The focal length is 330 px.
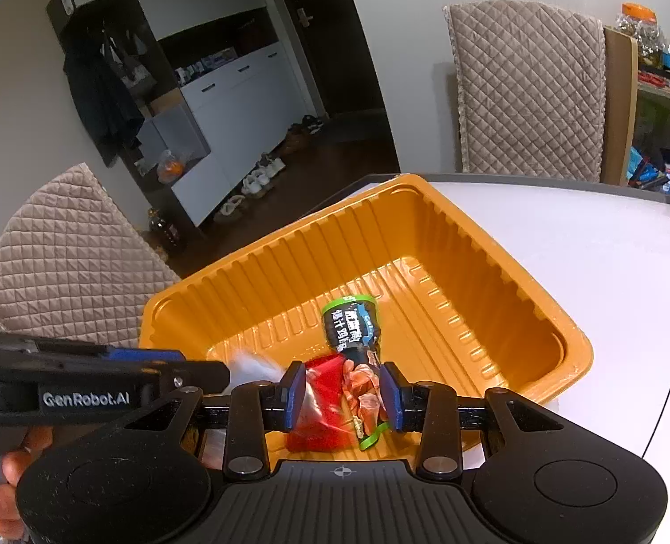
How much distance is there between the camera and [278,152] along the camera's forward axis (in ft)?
8.062

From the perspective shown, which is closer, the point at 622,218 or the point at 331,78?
the point at 622,218

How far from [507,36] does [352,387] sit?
0.898m

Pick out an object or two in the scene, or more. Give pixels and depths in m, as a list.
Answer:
- red snack packet (321, 400): 0.194 m
- orange ribbed tray (498, 267): 0.181 m
- black-and-green snack packet (352, 329): 0.234 m

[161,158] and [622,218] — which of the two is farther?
[161,158]

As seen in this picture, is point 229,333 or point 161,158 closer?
point 229,333

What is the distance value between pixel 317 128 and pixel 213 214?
122.2 centimetres

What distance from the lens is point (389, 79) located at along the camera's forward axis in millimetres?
1049

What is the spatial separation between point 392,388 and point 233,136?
7.699 ft

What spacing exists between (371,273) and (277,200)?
6.089ft

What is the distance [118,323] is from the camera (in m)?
0.706

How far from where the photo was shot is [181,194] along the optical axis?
72.27 inches

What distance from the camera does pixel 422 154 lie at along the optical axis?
4.077 feet

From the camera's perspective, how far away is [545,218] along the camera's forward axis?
0.283m

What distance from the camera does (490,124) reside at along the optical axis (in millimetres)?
786

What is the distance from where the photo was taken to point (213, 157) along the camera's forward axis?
1.986m

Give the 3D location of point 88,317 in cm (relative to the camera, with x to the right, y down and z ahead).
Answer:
(-59.9, 10.0, 63.6)

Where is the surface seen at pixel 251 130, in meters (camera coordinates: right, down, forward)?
(-0.618, -1.051, 2.241)
